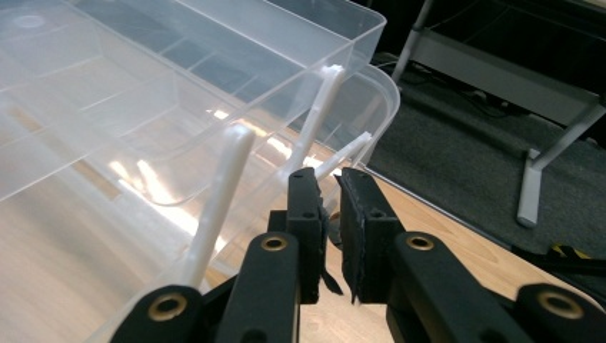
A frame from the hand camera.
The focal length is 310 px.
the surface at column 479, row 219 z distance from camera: 121.0 centimeters
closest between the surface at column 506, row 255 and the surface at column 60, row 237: the surface at column 60, row 237
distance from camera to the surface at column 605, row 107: 114.6 centimeters
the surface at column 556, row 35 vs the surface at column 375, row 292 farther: the surface at column 556, row 35
